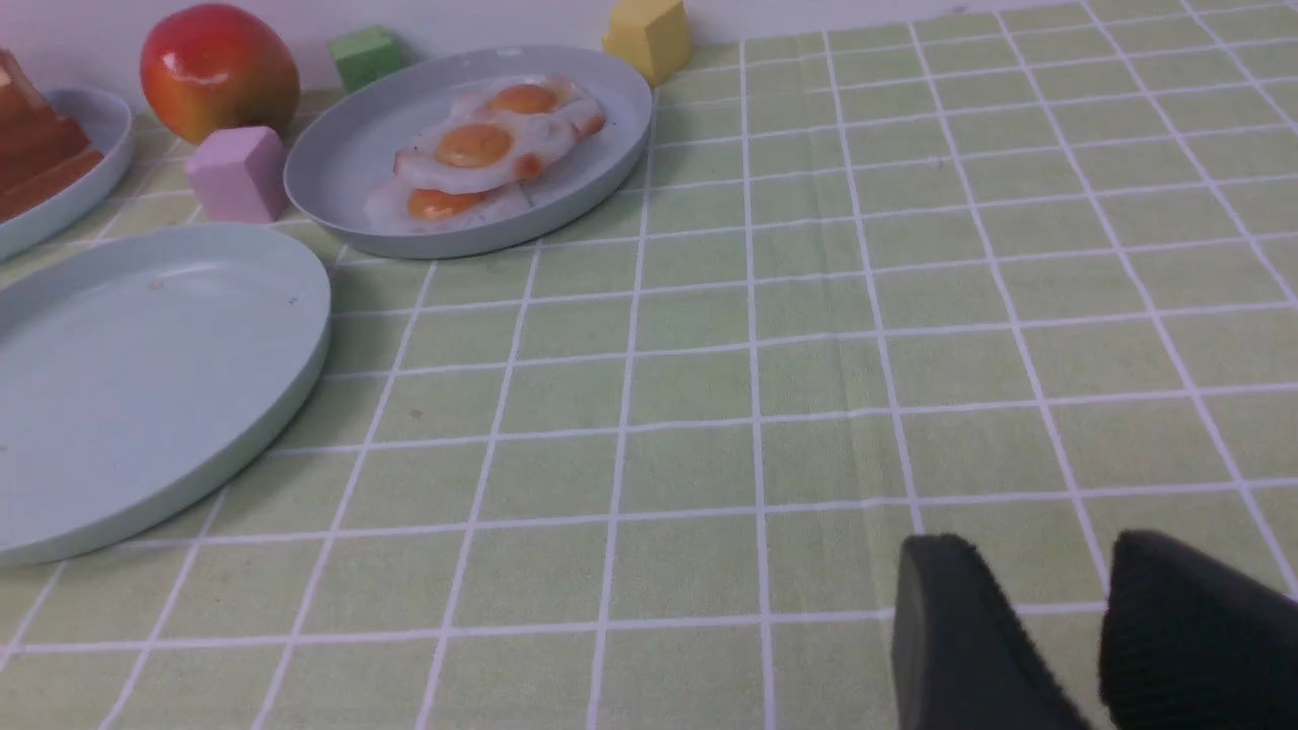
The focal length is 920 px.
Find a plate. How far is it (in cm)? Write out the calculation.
Pixel: (340, 158)
Edge pixels: (288, 190), (650, 118)
Apparent size = √((650 - 288)² + (190 - 118)²) = 369 px
True size ≈ 18.2 cm
Distance from the camera = focal length · true size / apparent size = 920 · 18.2 / 369 = 45.4 cm
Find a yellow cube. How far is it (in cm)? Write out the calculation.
Pixel: (646, 39)
Edge pixels: (603, 43), (691, 43)
Apparent size = 691 - 603 = 88 px
True size ≈ 5.0 cm
Distance from the camera = focal length · true size / apparent size = 920 · 5.0 / 88 = 52.3 cm
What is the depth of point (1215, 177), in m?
0.388
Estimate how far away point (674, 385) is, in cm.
34.1
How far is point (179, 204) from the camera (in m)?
0.494
